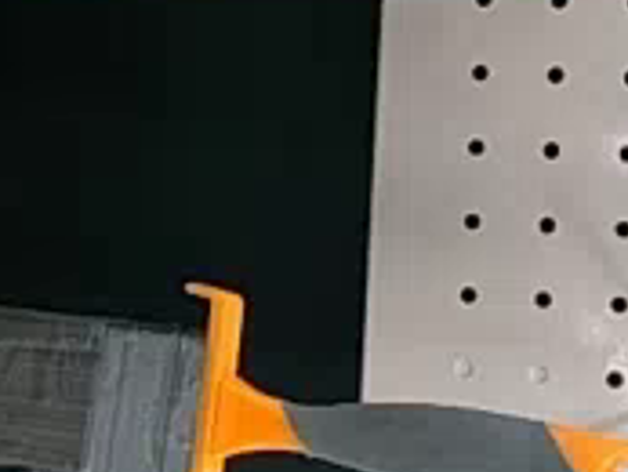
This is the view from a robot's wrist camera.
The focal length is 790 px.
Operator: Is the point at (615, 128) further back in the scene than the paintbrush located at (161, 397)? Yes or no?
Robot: Yes.
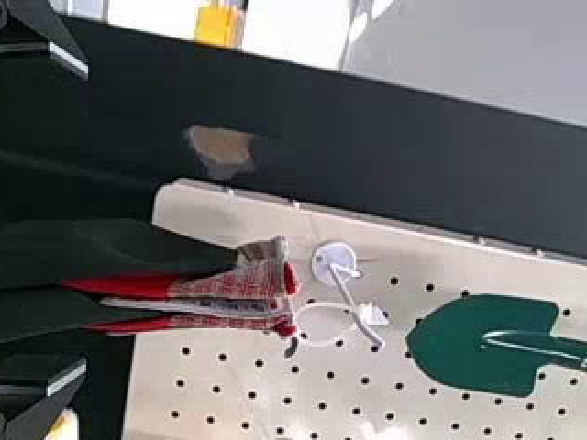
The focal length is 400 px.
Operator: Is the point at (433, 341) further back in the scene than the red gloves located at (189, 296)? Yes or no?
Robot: Yes.
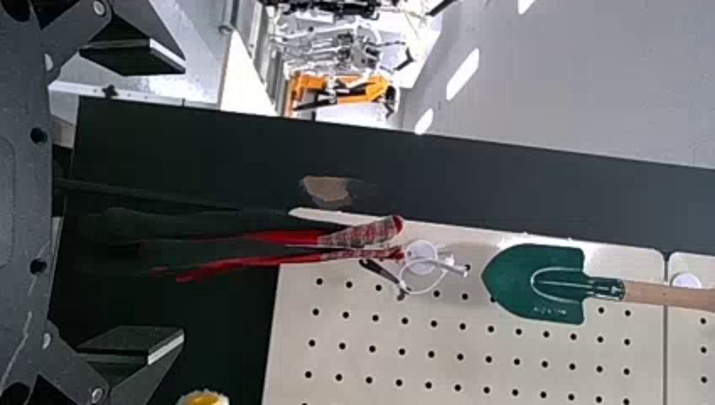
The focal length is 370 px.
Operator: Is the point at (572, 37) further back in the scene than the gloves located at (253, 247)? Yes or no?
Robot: Yes.
